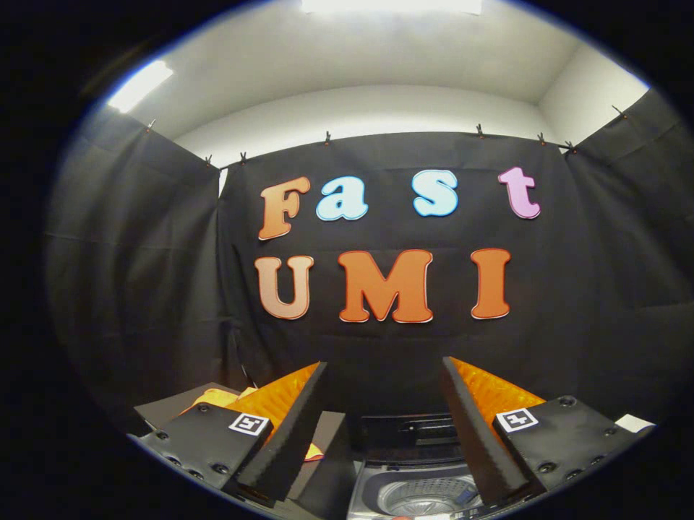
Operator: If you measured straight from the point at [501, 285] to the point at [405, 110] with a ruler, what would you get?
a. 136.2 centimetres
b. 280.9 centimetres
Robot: a.
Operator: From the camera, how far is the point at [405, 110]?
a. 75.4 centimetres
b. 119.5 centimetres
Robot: b.
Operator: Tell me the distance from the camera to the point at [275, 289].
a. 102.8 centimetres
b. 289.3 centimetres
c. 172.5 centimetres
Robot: a.
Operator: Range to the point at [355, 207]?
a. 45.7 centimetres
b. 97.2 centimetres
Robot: b.
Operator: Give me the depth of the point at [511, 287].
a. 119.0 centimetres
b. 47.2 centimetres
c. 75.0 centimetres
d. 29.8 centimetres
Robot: c.
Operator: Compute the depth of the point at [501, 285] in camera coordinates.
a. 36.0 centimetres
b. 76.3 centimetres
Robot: b.
